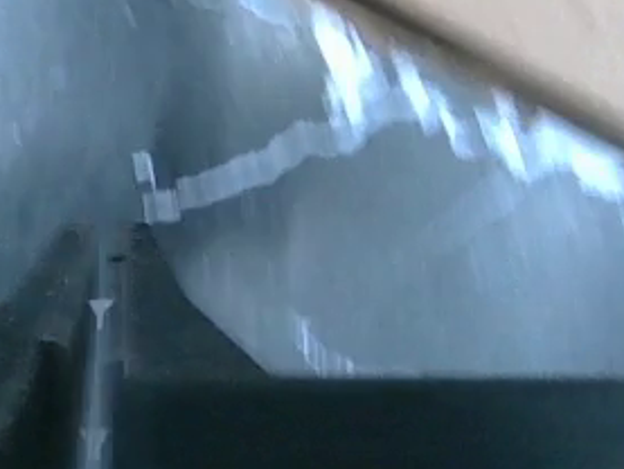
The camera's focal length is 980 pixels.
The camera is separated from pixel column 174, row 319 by 10 centimetres.
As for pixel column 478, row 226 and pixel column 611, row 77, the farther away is pixel column 478, row 226.
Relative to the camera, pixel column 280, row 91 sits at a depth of 19 centimetres.
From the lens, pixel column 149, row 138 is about 19 centimetres away.
